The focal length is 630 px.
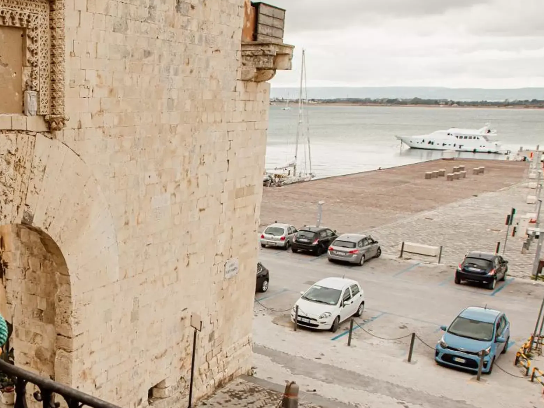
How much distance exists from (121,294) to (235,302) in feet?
11.6

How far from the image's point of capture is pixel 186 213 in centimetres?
978

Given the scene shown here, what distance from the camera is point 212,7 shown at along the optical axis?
9750 millimetres

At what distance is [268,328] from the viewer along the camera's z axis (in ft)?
51.6

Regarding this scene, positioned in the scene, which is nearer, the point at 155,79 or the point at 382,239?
the point at 155,79

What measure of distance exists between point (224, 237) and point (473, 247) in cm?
1808

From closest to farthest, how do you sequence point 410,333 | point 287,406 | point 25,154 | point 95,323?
point 25,154 → point 95,323 → point 287,406 → point 410,333

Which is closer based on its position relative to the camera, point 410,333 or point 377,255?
point 410,333

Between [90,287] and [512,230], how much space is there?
25530 mm

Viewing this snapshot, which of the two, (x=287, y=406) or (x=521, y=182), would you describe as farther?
(x=521, y=182)

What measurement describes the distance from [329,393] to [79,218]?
6597 millimetres

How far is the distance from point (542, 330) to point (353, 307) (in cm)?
475

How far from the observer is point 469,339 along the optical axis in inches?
555

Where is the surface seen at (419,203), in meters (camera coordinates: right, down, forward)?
(8.79, 0.02, 38.99)

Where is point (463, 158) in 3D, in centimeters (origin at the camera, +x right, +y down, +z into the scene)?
(2350, -542, 8146)

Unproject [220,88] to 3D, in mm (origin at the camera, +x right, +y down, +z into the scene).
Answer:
(-842, -1858, 10306)

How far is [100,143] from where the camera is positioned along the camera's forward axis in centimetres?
766

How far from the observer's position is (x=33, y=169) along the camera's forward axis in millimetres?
6641

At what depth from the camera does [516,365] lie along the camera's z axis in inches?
571

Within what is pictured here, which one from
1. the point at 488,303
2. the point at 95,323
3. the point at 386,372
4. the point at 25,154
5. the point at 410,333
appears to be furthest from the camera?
the point at 488,303

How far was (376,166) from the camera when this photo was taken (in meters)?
71.4

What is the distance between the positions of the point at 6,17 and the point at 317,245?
60.3 feet

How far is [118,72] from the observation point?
25.6ft
